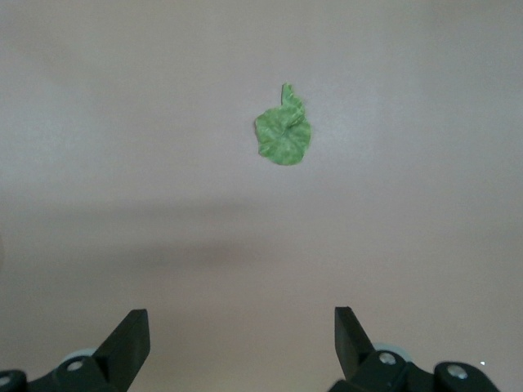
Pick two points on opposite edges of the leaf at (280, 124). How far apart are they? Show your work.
True size ≈ 9.7 cm
Endpoints: (256, 128), (307, 121)
Size in pixels = √((307 - 256)² + (128 - 121)²) = 51 px
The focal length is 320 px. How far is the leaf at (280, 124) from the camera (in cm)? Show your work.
Depth = focal length · true size / size in pixels = 320 · 9.7 / 51 = 60.9 cm
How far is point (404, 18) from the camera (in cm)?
57.3
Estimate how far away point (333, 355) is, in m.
0.647
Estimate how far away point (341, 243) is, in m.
0.621
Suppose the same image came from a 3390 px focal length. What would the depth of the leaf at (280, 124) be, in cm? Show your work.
Depth = focal length · true size / size in pixels = 3390 · 9.7 / 51 = 644.8 cm
